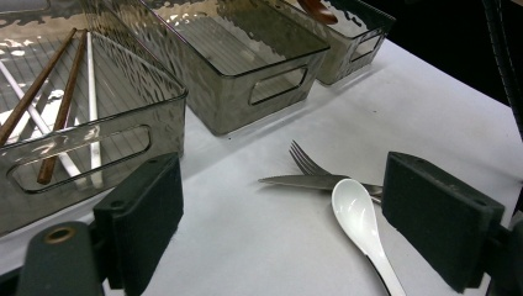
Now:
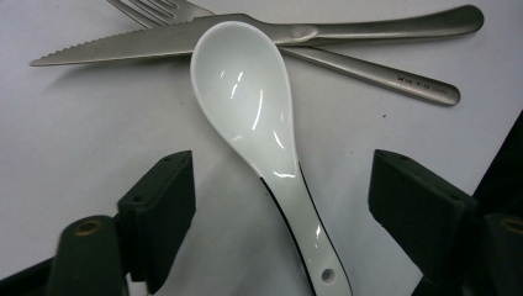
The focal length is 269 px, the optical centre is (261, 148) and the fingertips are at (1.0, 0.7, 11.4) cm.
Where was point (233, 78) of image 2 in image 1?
[349, 203]
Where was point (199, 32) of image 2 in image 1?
[330, 180]
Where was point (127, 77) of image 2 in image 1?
[291, 194]
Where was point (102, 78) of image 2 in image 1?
[280, 192]
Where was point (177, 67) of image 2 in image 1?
[315, 194]
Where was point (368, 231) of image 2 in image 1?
out of view
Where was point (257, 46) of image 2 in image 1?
[360, 191]
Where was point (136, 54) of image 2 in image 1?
[302, 185]
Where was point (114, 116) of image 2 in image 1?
[285, 211]
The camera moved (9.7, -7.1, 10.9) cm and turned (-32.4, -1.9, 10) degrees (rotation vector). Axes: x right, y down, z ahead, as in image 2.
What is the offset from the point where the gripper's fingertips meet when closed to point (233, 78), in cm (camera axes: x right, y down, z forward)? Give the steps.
Same point in image 1: (349, 203)
Lens distortion: small
With the camera's turn undone = (349, 203) rotated by (32.4, 1.9, -10) degrees = (360, 27)
Parallax in x = 360 - 233 = 127 px
Pixels from centre = 360 - 261 = 99 px
Depth = (focal length × move right - pixels from centre × move ahead) / parallax = (269 × 9.7 - 99 × 10.9) / 127 = (2609.3 - 1079.1) / 127 = 1530.2 / 127 = 12.0 cm
Right of the camera = (x - centre x) × depth / focal length = (233 - 261) × 12.0 / 269 = -1.2 cm
Down from the camera = (y - centre y) × depth / focal length = (78 - 148) × 12.0 / 269 = -3.1 cm
Offset = (right, down, depth) - fingertips = (-1.2, -3.1, 12.0) - (1.0, 0.7, 11.4) = (-2.2, -3.8, 0.6) cm
Would closing now pinch that exact spot? no
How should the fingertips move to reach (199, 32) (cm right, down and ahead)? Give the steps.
Same point in image 1: (330, 180)
Lens distortion: small
With the camera's turn undone = (330, 180) rotated by (32.4, 1.9, -10) degrees = (339, 3)
Parallax in x = 339 - 199 = 140 px
Pixels from centre = 339 - 261 = 78 px
Depth = (focal length × move right - pixels from centre × move ahead) / parallax = (269 × 9.7 - 78 × 10.9) / 140 = (2609.3 - 850.2) / 140 = 1759.1 / 140 = 12.6 cm
Right of the camera = (x - centre x) × depth / focal length = (199 - 261) × 12.6 / 269 = -2.9 cm
Down from the camera = (y - centre y) × depth / focal length = (32 - 148) × 12.6 / 269 = -5.4 cm
Offset = (right, down, depth) - fingertips = (-2.9, -5.4, 12.6) - (1.0, 0.7, 11.4) = (-3.9, -6.1, 1.2) cm
Would closing now pinch that exact spot? no
